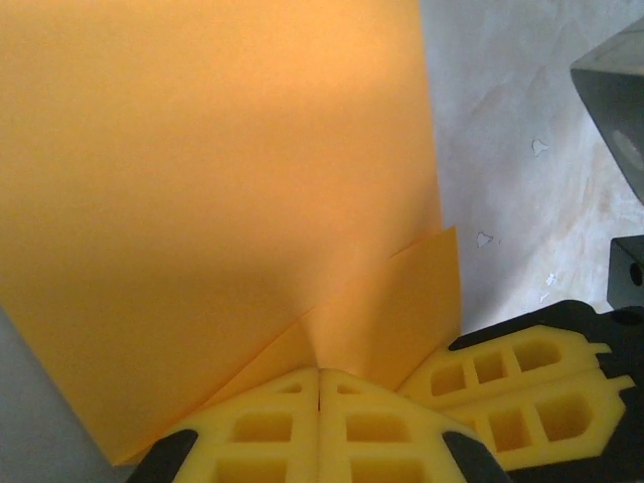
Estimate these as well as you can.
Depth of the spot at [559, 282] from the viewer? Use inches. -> 8.2 in
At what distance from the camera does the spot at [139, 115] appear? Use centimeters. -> 6.0 cm
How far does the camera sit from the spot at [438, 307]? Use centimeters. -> 12.4 cm
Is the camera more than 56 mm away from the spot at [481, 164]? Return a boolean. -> true
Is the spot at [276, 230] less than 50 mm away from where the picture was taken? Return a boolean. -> false
